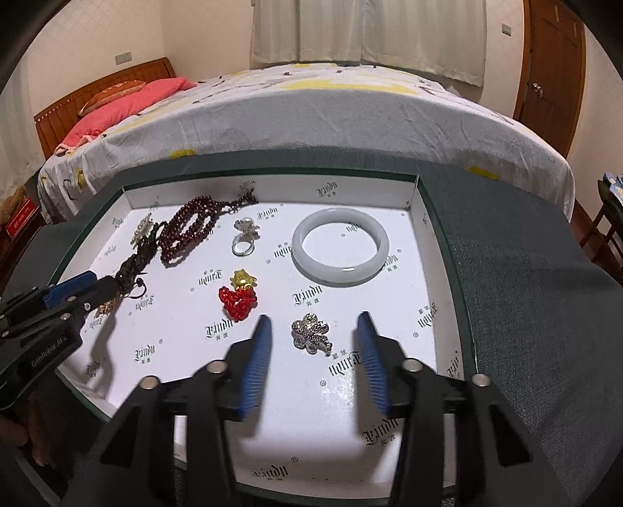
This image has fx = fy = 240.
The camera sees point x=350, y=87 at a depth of 30.8 centimeters.
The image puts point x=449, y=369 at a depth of 9.6 centimeters.
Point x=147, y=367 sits 11.2 centimeters from the camera.
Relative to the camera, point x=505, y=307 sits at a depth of 12.6 centimeters.
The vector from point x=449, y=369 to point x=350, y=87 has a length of 39.6 centimeters.
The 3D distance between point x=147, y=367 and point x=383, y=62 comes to 176.2 centimeters.
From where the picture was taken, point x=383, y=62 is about 110.0 centimeters away.
